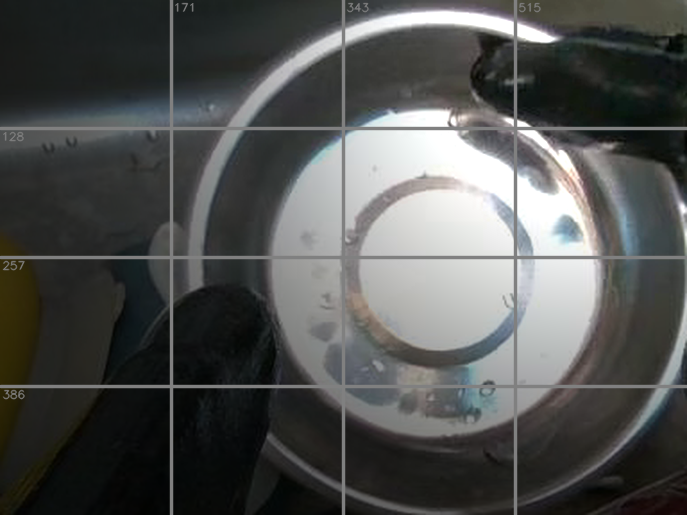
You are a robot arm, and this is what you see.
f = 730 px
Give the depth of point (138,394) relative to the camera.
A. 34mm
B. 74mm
B
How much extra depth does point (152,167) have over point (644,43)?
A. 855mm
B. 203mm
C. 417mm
B
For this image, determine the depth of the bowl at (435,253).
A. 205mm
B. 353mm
A
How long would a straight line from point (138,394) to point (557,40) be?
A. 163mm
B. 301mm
A
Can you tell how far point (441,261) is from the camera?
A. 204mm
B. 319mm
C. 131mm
A
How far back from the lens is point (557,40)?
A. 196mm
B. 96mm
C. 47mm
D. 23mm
A
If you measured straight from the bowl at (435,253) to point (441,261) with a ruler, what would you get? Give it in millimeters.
3mm
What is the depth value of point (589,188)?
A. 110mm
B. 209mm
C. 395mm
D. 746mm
B
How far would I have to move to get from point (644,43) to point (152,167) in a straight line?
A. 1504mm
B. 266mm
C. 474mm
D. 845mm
B
